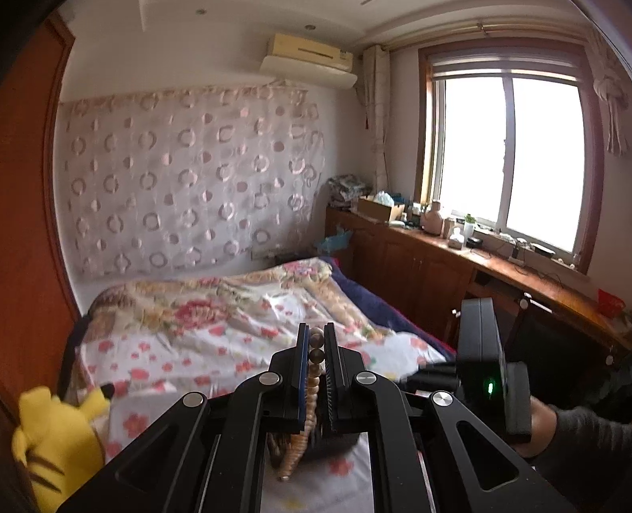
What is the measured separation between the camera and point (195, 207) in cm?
177.1

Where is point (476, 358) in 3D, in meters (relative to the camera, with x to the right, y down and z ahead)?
(0.091, 0.057, 0.110)

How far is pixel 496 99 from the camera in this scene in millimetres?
1205

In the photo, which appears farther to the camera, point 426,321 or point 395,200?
point 395,200

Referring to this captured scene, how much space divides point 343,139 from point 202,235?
61.83 inches

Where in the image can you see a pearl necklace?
(312, 401)

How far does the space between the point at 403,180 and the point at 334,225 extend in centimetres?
76.7

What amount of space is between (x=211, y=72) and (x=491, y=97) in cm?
219.2

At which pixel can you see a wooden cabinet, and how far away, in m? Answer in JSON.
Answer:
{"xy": [417, 257], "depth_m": 1.539}

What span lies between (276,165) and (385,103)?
116.7cm

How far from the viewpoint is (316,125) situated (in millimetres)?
2022

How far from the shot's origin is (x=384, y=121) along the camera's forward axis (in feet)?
6.432

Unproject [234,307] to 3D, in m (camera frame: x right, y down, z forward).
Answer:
(-0.380, 0.232, 1.083)

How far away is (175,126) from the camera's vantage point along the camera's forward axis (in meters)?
1.458

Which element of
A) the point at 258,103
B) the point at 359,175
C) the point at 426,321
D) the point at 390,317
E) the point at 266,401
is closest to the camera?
the point at 266,401

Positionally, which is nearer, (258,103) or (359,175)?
(258,103)

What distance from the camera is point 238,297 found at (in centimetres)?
116.7

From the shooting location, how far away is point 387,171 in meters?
2.143

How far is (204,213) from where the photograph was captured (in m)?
1.829
